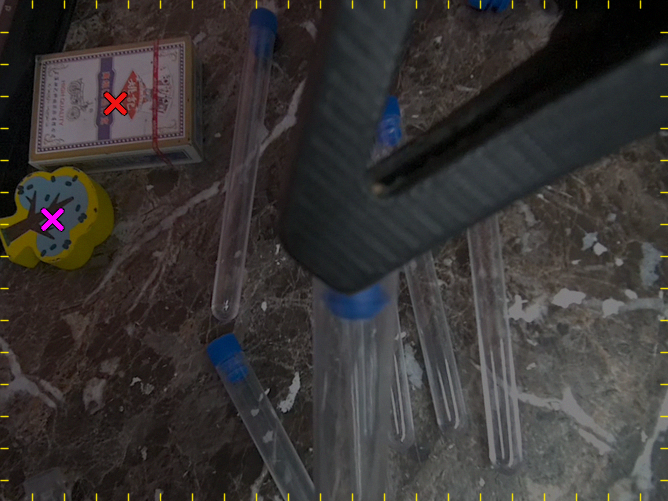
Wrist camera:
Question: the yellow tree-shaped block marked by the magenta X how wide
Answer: 5.1 cm.

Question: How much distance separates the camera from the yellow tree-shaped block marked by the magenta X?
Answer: 22.0 cm.

